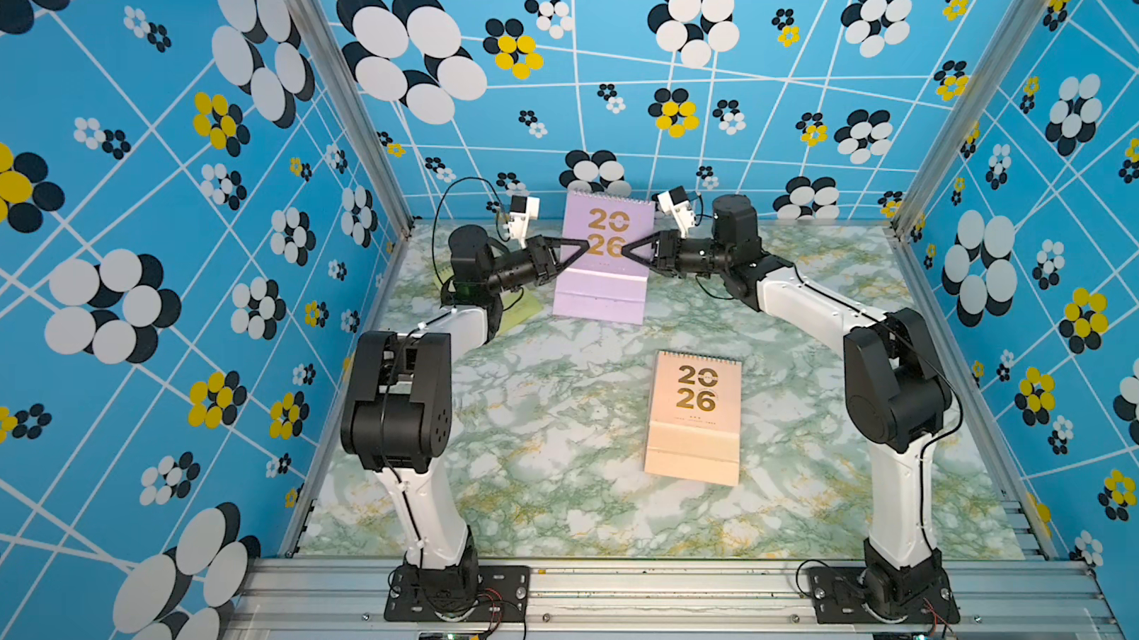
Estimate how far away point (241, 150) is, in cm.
74.8
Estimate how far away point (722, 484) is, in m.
0.846
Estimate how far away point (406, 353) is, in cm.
56.4
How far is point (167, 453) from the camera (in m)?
0.633
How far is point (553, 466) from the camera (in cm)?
87.6
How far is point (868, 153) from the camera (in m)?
1.120
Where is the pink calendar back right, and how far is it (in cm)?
(694, 410), 88.2 cm
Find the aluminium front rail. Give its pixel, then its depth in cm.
(678, 618), 73.9 cm
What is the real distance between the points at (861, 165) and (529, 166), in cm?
72.6
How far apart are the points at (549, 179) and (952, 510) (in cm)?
97.2
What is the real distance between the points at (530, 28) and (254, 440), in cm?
79.7
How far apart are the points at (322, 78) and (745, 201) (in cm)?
78.4
